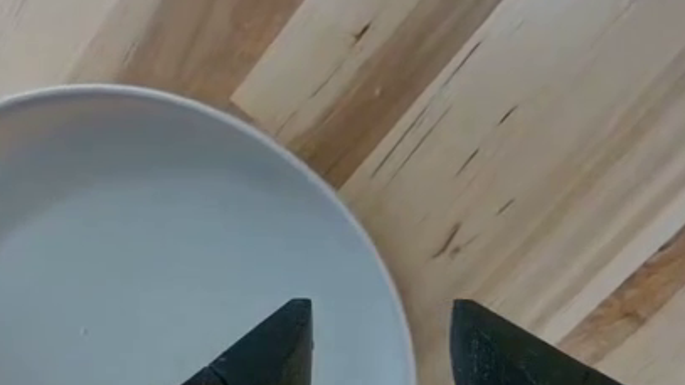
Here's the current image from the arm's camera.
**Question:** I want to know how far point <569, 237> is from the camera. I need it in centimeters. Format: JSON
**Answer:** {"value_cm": 17.0}

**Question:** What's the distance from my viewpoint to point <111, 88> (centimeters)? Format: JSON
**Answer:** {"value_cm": 15.0}

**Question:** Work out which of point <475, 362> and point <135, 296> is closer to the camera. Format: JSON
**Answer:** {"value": "point <475, 362>"}

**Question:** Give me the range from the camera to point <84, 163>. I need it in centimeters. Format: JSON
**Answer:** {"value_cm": 17.6}

